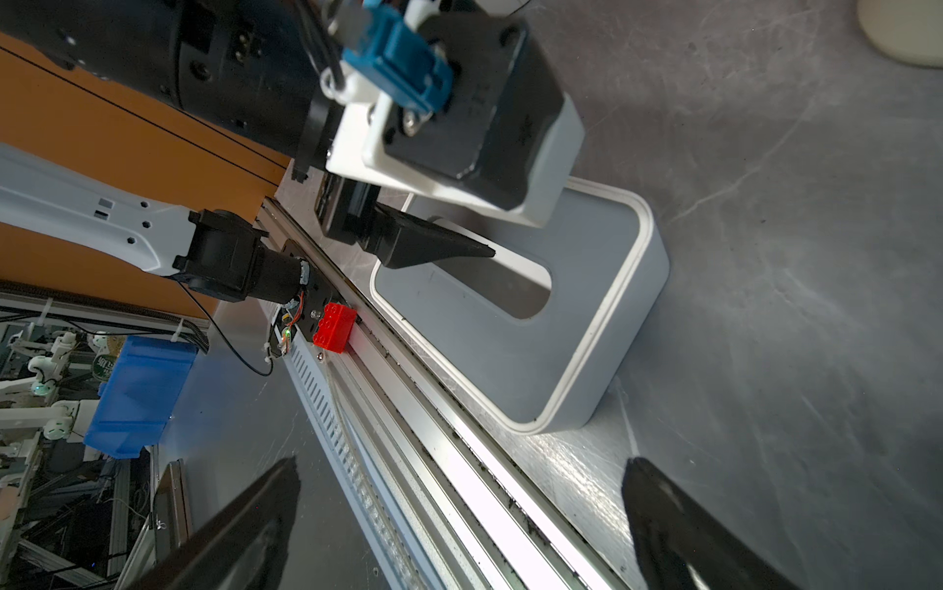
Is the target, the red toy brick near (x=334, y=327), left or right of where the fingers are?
left
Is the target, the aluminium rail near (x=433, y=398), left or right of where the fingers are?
left
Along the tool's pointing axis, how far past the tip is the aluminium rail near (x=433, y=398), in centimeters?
about 15.0 cm
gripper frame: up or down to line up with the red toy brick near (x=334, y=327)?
down
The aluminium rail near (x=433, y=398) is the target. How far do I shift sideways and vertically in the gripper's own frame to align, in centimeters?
2.5 cm to the left, then 11.6 cm down
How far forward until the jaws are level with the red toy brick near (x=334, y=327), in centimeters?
about 24.4 cm
